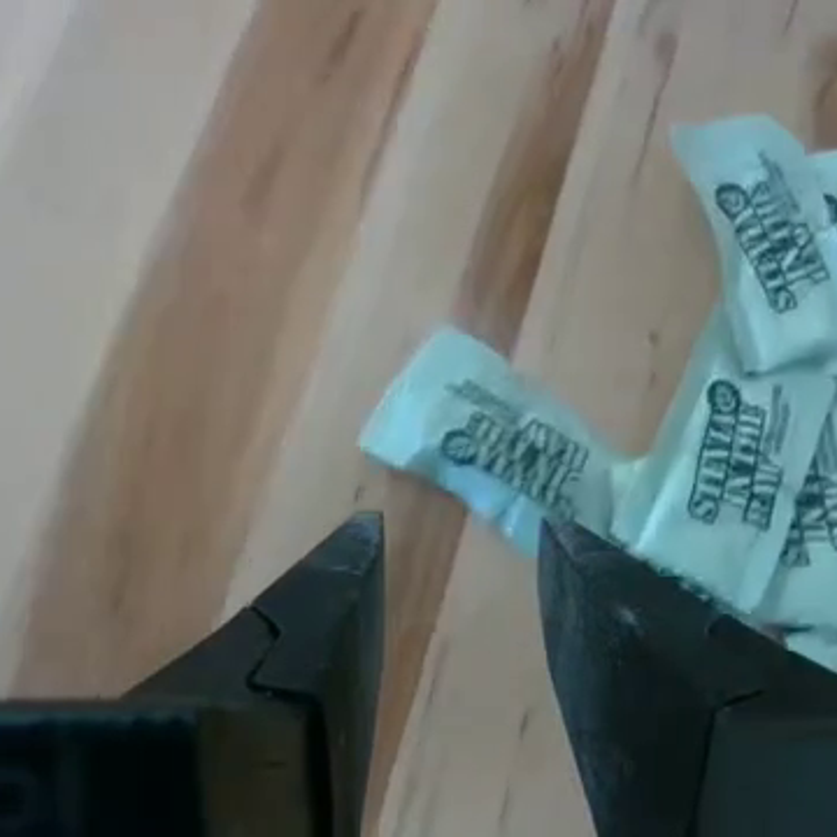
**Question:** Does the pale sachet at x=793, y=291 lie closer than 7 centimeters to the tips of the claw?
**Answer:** No

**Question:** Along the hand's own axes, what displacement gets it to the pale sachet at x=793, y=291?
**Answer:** Right: 8.2 centimeters / up: 2.4 centimeters / forward: 8.1 centimeters

